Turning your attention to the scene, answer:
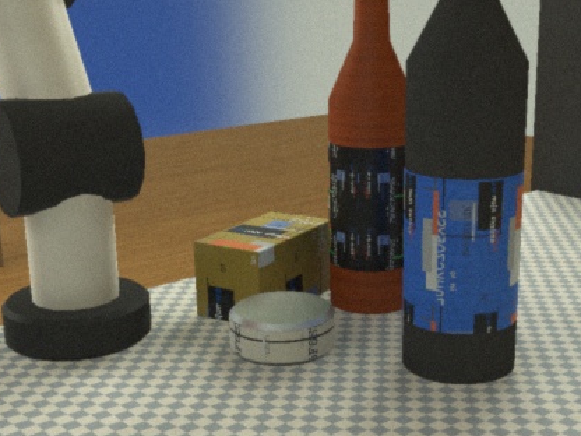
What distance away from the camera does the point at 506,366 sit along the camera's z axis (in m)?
0.710

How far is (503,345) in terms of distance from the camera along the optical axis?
0.702 meters

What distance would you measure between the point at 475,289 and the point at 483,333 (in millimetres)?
35

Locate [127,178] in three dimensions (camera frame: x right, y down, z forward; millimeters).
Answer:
(-128, -31, 768)

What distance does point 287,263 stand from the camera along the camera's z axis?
84.4 cm

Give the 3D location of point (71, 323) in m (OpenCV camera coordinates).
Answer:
(-0.169, 0.082, 0.755)

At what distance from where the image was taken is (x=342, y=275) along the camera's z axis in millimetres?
851

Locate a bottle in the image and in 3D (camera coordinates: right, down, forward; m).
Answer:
[368,158], at (0.066, -0.050, 0.813)

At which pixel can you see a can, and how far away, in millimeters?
(282, 329), 731 millimeters

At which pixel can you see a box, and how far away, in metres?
(261, 262), 0.810 metres

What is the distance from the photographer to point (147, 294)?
0.816 m

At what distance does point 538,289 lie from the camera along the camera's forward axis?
901 mm

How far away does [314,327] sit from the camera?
2.424 feet

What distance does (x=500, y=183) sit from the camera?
665mm
